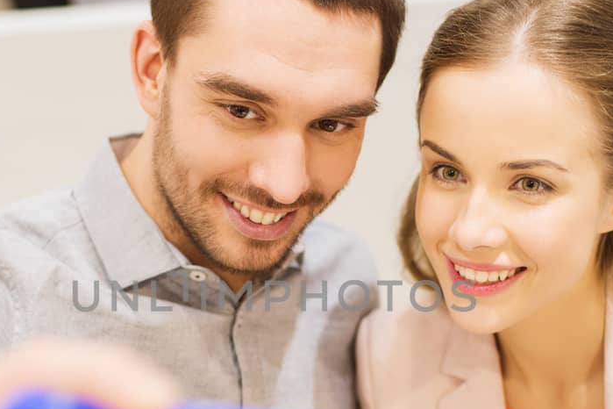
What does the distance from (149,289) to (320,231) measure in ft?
0.90

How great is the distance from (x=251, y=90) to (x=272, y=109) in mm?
29

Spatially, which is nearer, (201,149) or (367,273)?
(201,149)

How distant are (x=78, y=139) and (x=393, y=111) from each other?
77cm

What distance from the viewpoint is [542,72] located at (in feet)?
3.75

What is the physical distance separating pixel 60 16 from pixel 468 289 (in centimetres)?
184

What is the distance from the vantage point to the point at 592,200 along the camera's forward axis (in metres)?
1.18

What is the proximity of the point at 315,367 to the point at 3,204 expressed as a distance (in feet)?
5.63

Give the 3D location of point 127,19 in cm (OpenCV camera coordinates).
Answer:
(-42, -43, 275)

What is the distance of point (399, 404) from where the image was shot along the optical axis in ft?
4.30

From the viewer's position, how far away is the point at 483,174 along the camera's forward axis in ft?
3.75

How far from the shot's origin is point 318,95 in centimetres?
114

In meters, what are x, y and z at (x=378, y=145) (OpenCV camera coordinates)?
(0.18, -0.15, 2.89)

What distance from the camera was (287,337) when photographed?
130 centimetres

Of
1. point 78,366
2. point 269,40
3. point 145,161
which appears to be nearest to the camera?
point 78,366

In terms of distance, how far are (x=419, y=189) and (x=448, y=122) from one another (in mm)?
94

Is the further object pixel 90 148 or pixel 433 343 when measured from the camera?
pixel 90 148

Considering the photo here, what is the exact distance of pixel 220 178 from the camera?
120 cm

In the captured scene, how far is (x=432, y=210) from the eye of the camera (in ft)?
3.85

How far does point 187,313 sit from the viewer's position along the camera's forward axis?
4.10 ft

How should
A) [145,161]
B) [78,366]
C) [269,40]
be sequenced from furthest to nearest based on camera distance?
[145,161], [269,40], [78,366]

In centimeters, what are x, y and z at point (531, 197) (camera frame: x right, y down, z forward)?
(22, -1, 115)

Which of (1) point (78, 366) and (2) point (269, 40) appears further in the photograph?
(2) point (269, 40)
